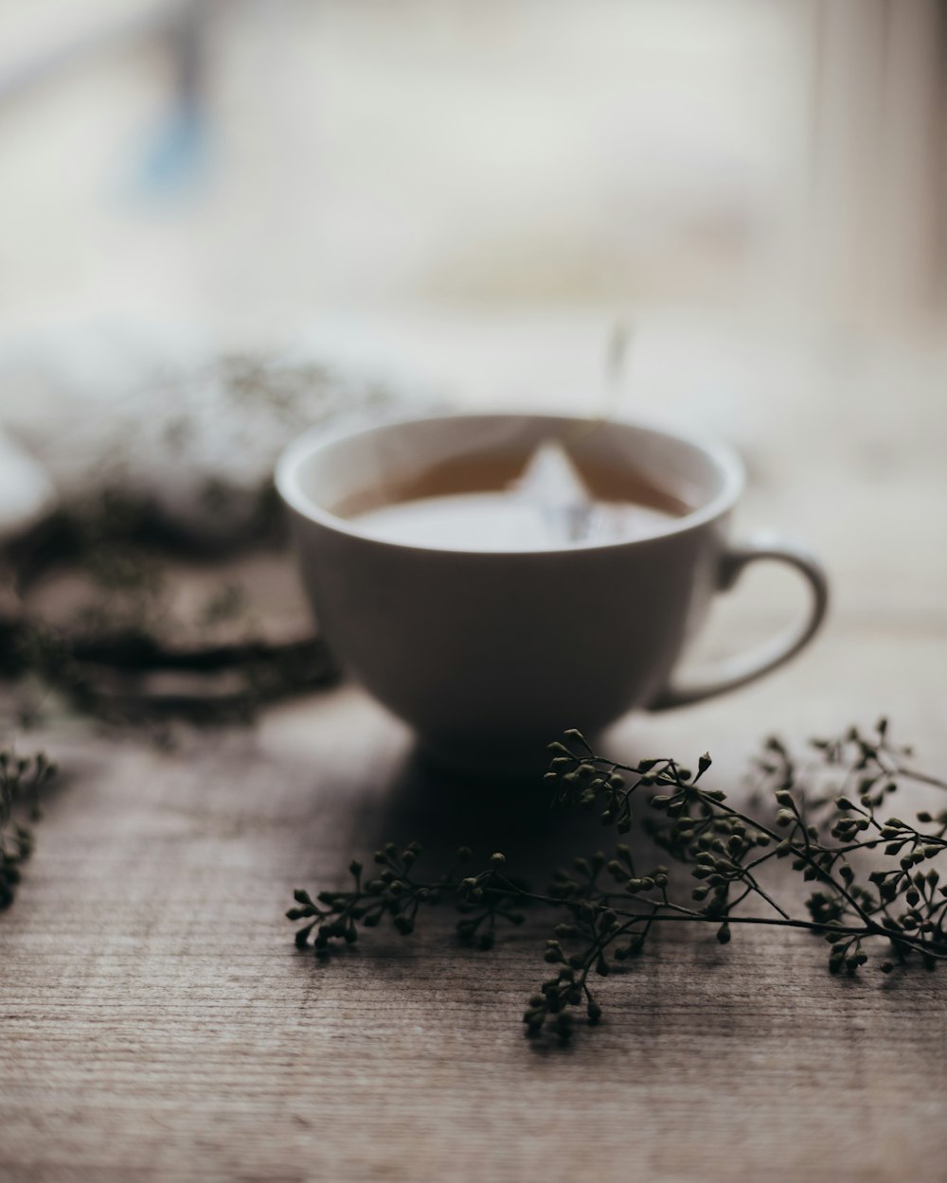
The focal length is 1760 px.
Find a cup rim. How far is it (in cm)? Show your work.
Location: (398, 420)
Opposite edges: (274, 473), (742, 481)
Size in the image = sqrt((742 - 274)^2 + (481 - 473)^2) = 468 px
Real size ≈ 10.2 cm
Depth = focal length * real size / size in the image = 1760 * 10.2 / 468 = 38.4 cm
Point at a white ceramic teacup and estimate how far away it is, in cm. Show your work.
Location: (527, 604)
Opposite edges: (304, 566), (825, 609)
Size in the image = sqrt((825 - 304)^2 + (609 - 566)^2) = 523 px
Real size ≈ 10.7 cm
Depth = focal length * real size / size in the image = 1760 * 10.7 / 523 = 36.0 cm
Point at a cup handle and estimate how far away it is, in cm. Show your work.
Location: (768, 648)
Opposite edges: (662, 710), (806, 552)
Size in the image = sqrt((806 - 662)^2 + (710 - 552)^2) = 214 px
Real size ≈ 4.7 cm
Depth = focal length * real size / size in the image = 1760 * 4.7 / 214 = 38.7 cm
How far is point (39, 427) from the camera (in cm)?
48.1
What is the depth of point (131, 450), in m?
0.478
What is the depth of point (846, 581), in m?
0.472
